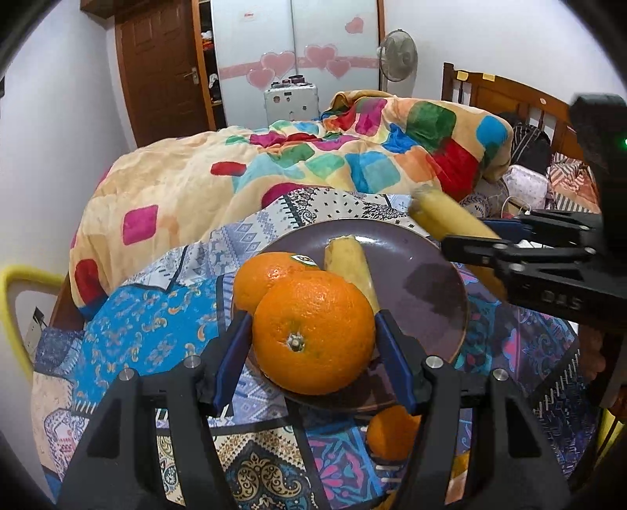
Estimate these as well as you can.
(1) Is the point at <197, 371> less than 3.3 cm from the camera?
[a] Yes
[b] No
Solution: [b]
(2) What's the distance to the plate at pixel <431, 275> from the camera position?
[a] 20.1 cm
[b] 39.0 cm
Solution: [a]
(3) From where this photo was taken, how far away is the orange at pixel <313, 333>?
[a] 78.1 cm
[b] 38.8 cm
[c] 9.6 cm
[d] 19.3 cm
Solution: [c]
(4) depth from camera for the point at <164, 431>
[a] 23.6 cm
[b] 11.8 cm
Solution: [b]
(5) Estimate, in the real 3D scene, the distance from the plate at pixel <431, 275> to the point at <426, 77>.
[a] 369.5 cm
[b] 185.7 cm
[c] 735.5 cm
[d] 1463.8 cm
Solution: [b]
(6) Is distance camera to the point at <501, 132> smaller than 20 cm?
[a] No
[b] Yes
Solution: [a]
(7) Checking: how far is the point at <213, 320> from my camera right now?
[a] 2.3 cm
[b] 19.8 cm
[c] 9.7 cm
[d] 4.7 cm
Solution: [b]
(8) Could you estimate how far the point at <426, 77> is from the camera?
[a] 128.5 cm
[b] 62.9 cm
[c] 535.8 cm
[d] 262.3 cm
Solution: [a]
